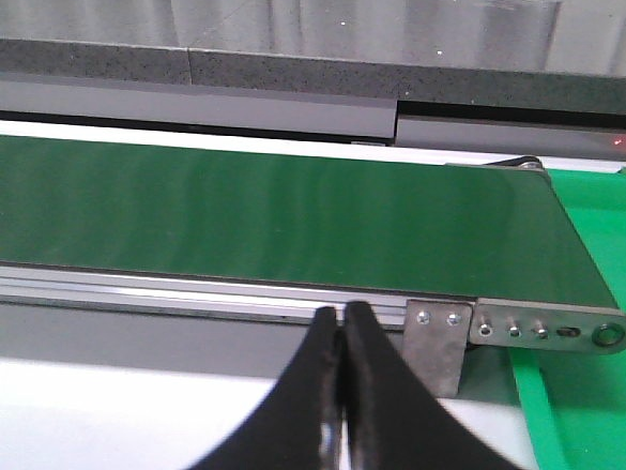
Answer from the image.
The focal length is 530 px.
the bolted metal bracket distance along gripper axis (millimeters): 137
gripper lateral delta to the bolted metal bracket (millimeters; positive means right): 47
